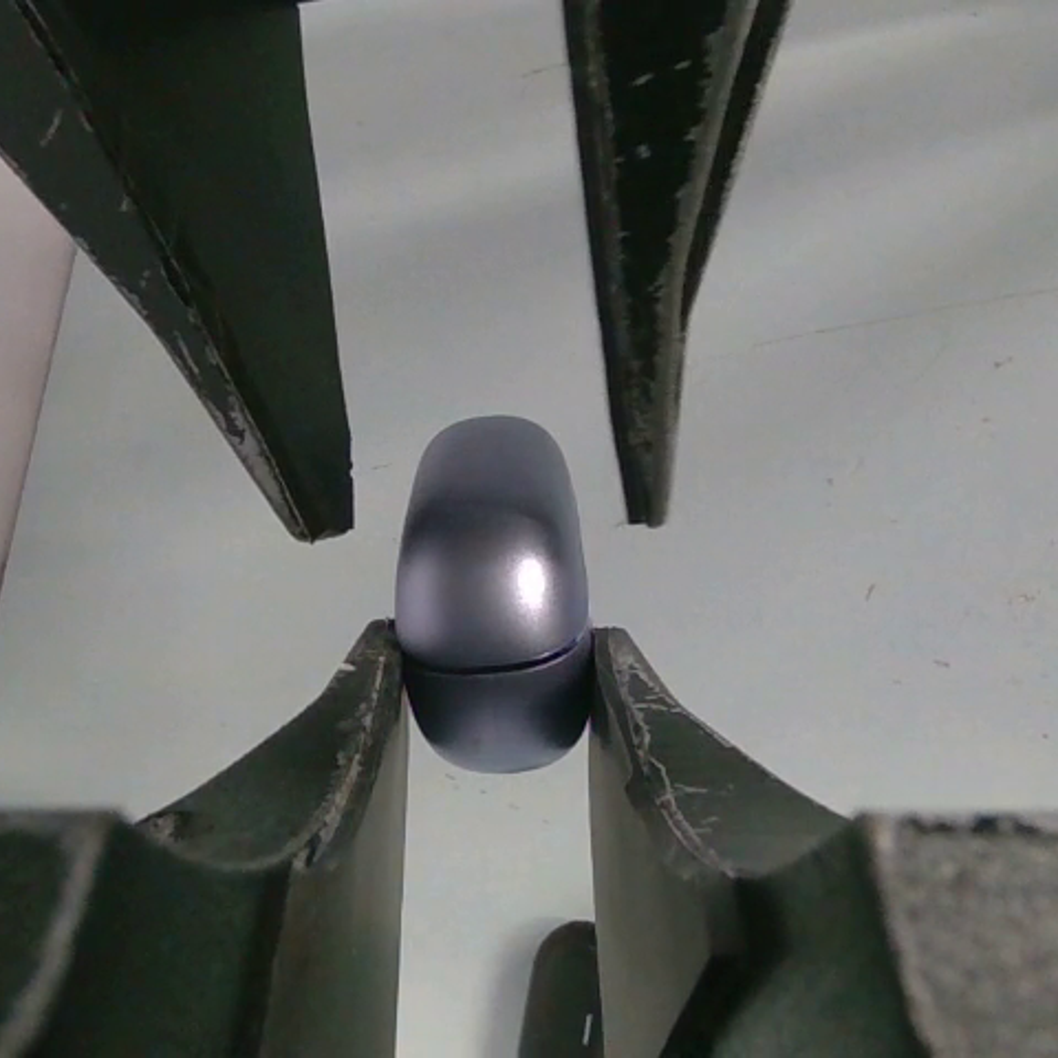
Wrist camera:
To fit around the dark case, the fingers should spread 1.0 in.
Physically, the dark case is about 2.1 in in length.
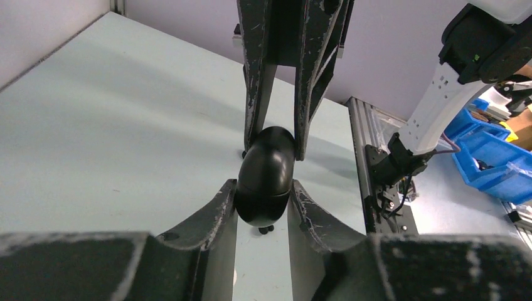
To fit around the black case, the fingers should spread 1.0 in.
